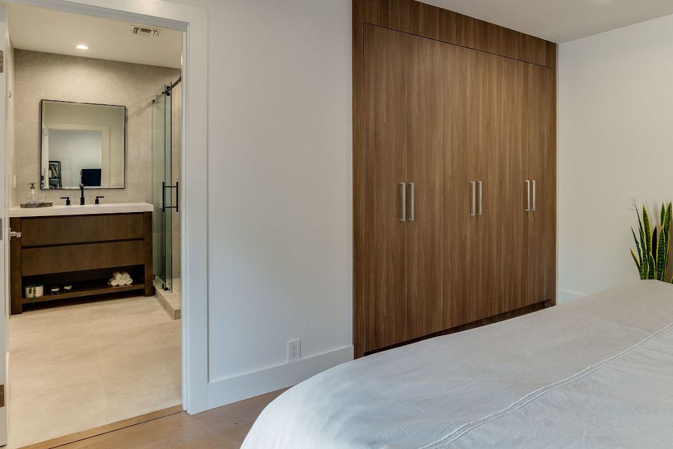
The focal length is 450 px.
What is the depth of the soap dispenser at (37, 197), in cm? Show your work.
Edge pixels: (20, 204), (52, 204)
True size ≈ 31.6 cm
Size in the image = 52 − 20 = 32 px
Distance = focal length × true size / size in the image = 450 × 31.6 / 32 = 444.4 cm
